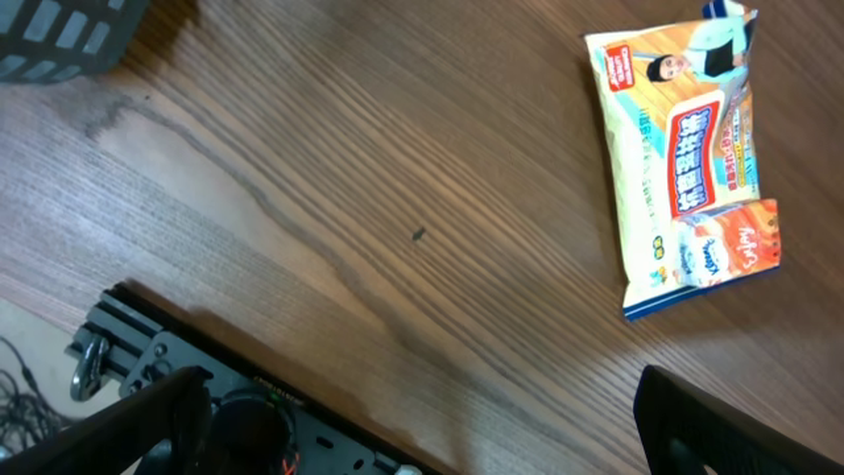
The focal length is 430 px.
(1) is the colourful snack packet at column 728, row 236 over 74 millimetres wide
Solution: no
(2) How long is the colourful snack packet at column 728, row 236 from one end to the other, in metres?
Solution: 0.074 metres or so.
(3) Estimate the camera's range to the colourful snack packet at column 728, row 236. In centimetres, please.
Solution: Somewhere near 31.5 centimetres.
